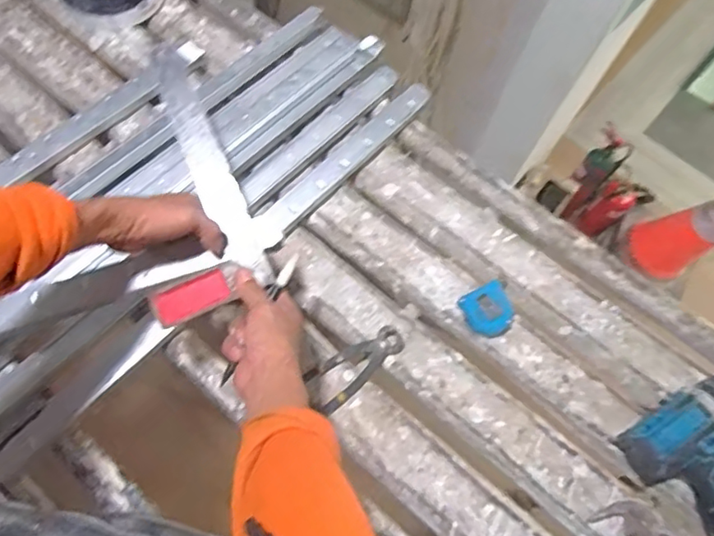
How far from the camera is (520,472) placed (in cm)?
71.6

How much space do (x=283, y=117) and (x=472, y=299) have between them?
0.38m

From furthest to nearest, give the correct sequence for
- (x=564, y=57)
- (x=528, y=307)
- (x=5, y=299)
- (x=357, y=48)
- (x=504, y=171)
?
1. (x=504, y=171)
2. (x=564, y=57)
3. (x=357, y=48)
4. (x=528, y=307)
5. (x=5, y=299)

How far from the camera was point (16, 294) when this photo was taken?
24.97 inches

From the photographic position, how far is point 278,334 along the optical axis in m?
0.54

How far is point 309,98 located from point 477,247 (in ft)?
1.11

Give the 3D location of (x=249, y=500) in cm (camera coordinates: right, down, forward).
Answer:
(-7.7, 16.3, 43.2)

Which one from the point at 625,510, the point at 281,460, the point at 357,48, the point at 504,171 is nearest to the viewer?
the point at 281,460

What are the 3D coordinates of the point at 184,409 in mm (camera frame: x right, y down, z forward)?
(-677, 544, 2315)

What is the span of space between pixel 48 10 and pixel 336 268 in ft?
2.25

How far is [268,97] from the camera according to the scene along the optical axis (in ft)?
2.79

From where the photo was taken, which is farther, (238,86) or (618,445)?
(238,86)

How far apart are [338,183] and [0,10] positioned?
2.226 ft

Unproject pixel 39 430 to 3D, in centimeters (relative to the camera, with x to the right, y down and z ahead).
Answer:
(-35.6, 17.9, 65.9)

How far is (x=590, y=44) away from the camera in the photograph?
5.277 ft

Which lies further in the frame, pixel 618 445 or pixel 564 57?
pixel 564 57

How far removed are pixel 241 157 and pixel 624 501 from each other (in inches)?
25.10

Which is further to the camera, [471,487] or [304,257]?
[304,257]

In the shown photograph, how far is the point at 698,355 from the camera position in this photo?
0.77 metres

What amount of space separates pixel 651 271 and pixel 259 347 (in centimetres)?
244.8

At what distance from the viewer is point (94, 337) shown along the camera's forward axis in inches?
27.92

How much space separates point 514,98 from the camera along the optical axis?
6.080ft

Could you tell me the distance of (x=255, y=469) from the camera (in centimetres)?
44.3
